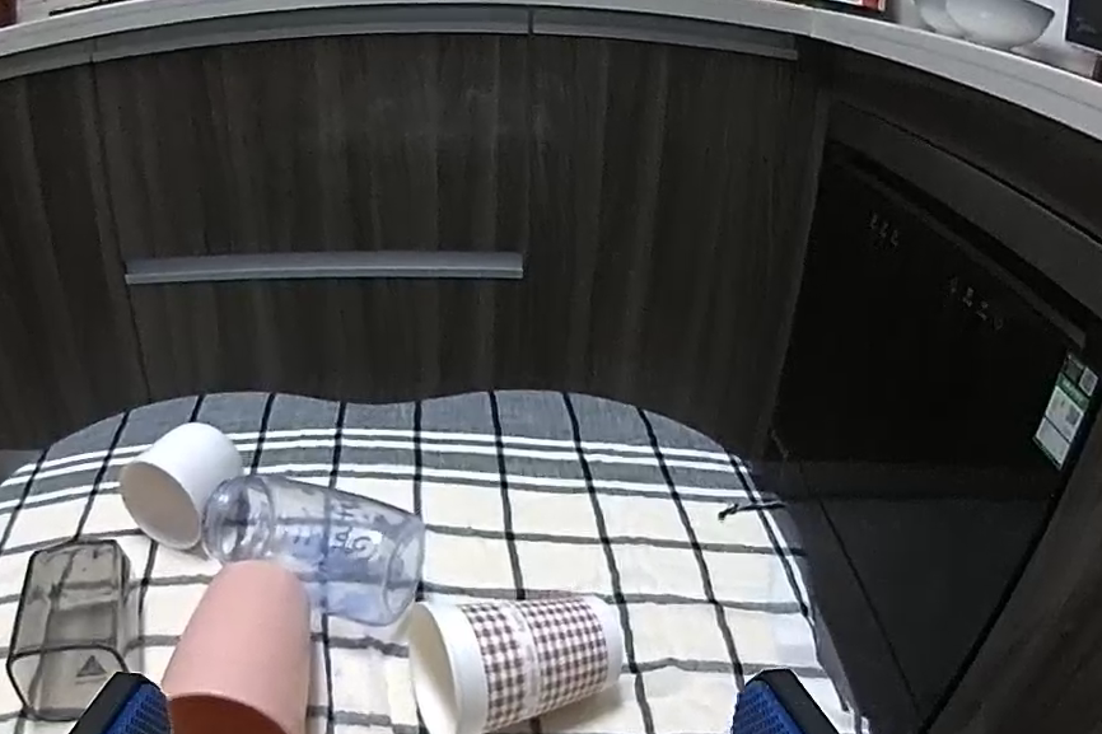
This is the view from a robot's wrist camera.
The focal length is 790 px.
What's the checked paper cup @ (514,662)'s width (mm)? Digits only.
60
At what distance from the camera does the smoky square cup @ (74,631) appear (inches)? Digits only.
17
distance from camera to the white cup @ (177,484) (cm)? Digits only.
47
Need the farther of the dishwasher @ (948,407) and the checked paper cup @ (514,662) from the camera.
dishwasher
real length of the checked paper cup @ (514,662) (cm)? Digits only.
11
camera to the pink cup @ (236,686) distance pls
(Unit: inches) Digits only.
13
